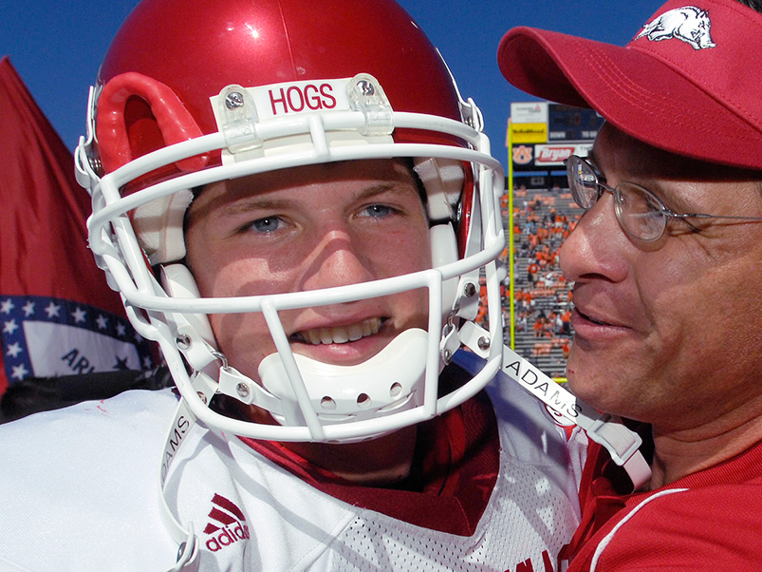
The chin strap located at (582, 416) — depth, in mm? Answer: Approx. 656 millimeters.
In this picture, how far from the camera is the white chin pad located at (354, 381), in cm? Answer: Approx. 54.7 centimeters.
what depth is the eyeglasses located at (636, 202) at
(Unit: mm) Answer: Approx. 600 millimeters.
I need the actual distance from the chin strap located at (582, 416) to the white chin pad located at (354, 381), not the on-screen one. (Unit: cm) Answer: Approx. 17.7 centimeters.
